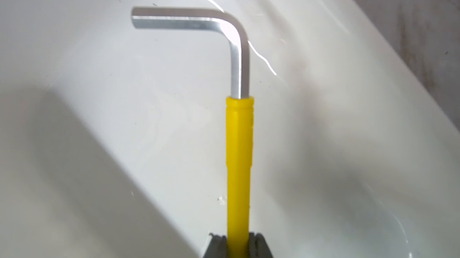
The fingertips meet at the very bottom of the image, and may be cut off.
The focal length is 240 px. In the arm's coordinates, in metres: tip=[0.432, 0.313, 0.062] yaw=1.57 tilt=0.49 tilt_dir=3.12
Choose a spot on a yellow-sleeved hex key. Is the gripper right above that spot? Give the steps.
Yellow-sleeved hex key: pixel (239, 157)
Spot straight below the gripper: (240, 246)
Gap right in the picture ≈ -0.001 m
Gap up in the picture ≈ 0.037 m
Picture right, in the arm's axes = (cos(yaw), sin(yaw)) = (cos(1.57), sin(1.57)) = (0.001, 1.000)
Picture up, in the arm's axes = (-sin(yaw), cos(yaw)) = (-1.000, 0.001)
Move = gap right × picture right + gap up × picture up = -0.001 × (0.001, 1.000) + 0.037 × (-1.000, 0.001) = (-0.037, -0.001) m
Target = tip + move = (0.432, 0.313) + (-0.037, -0.001) = (0.395, 0.312) m
Length of the move = √((-0.037)² + (-0.001)²) = 0.037 m
Lined up (within 0.02 m)? 0.037 ≥ 0.02, so no
